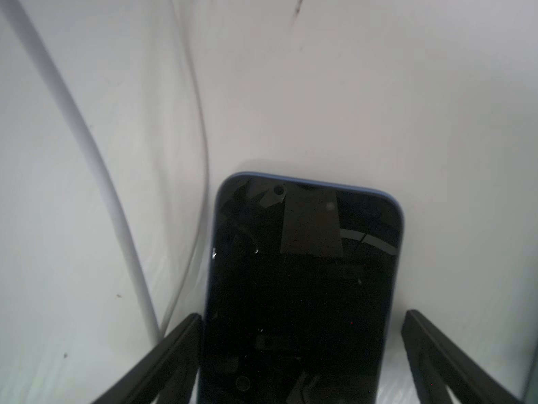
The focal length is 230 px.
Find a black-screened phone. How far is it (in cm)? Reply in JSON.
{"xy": [303, 278], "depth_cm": 9.0}
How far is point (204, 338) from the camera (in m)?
0.09
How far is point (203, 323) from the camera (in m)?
0.09
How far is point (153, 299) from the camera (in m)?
0.10
